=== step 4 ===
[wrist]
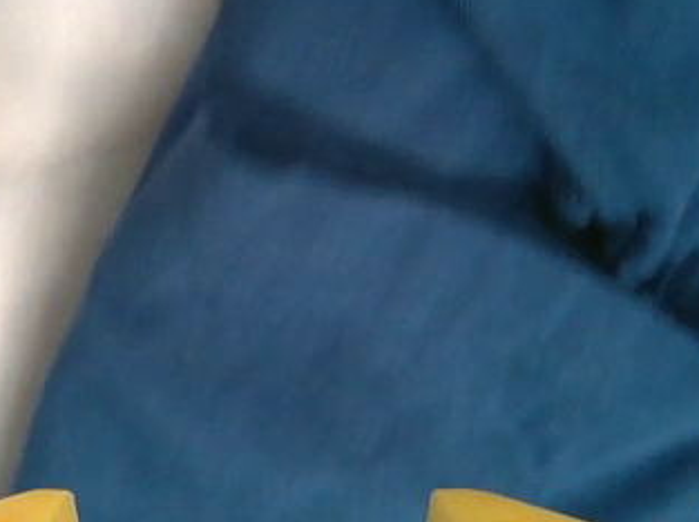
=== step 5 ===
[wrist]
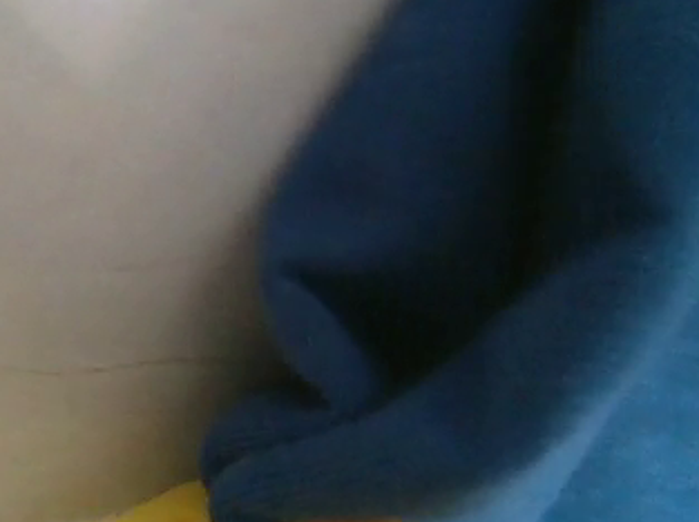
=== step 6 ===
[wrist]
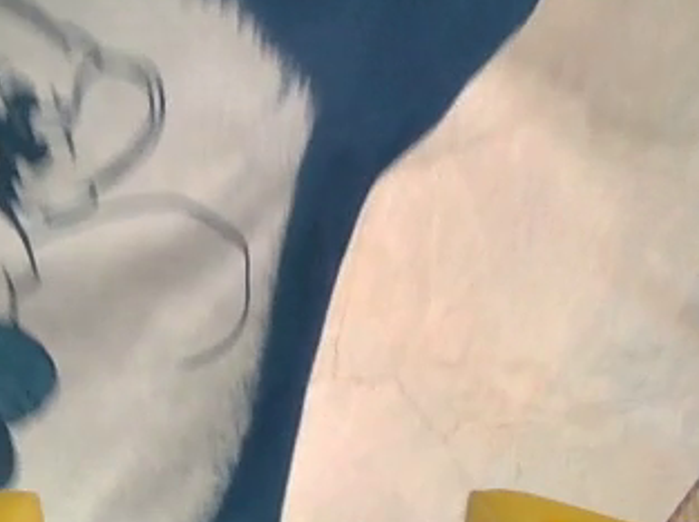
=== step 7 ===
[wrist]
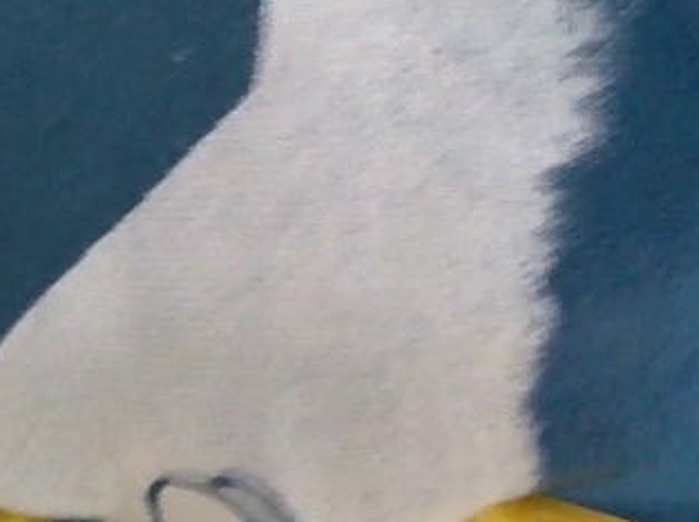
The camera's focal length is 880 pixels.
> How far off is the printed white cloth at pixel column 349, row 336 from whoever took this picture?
7.9 cm.
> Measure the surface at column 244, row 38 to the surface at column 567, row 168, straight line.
2.9 cm.
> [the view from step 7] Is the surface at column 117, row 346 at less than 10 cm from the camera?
Yep.
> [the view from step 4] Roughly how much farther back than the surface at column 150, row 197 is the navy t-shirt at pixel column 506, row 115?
4.3 cm.
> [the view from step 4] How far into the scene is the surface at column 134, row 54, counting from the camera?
13.3 cm.
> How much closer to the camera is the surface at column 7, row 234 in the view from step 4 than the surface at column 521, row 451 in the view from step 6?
29.9 cm.
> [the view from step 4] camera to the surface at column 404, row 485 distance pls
20.9 cm.
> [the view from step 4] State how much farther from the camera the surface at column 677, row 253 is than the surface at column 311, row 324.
4.2 cm.
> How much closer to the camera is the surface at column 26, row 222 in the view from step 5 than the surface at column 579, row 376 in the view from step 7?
2.2 cm.
